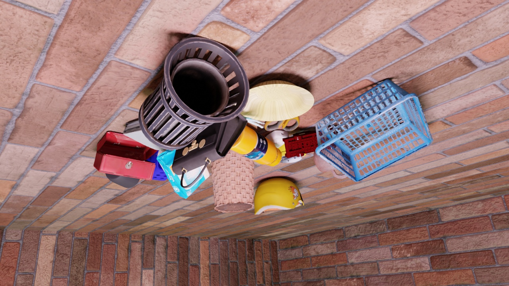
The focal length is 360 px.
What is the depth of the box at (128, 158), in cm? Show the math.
Opposite edges: (96, 153), (154, 164)
True span ≈ 17.8 cm
Span in the image = √((154 - 96)² + (164 - 153)²) = 59 px
Distance = focal length · true span / span in the image = 360 · 17.8 / 59 = 108.6 cm
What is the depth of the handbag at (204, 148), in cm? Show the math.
Opposite edges: (174, 172), (246, 119)
True span ≈ 20.8 cm
Span in the image = √((246 - 174)² + (172 - 119)²) = 89 px
Distance = focal length · true span / span in the image = 360 · 20.8 / 89 = 84.1 cm
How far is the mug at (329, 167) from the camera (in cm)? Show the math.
Opposite edges: (313, 153), (344, 177)
True span ≈ 13.0 cm
Span in the image = √((344 - 313)² + (177 - 153)²) = 39 px
Distance = focal length · true span / span in the image = 360 · 13.0 / 39 = 120.0 cm
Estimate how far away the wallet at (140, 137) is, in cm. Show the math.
Opposite edges: (124, 129), (165, 149)
True span ≈ 12.6 cm
Span in the image = √((165 - 124)² + (149 - 129)²) = 46 px
Distance = focal length · true span / span in the image = 360 · 12.6 / 46 = 98.6 cm
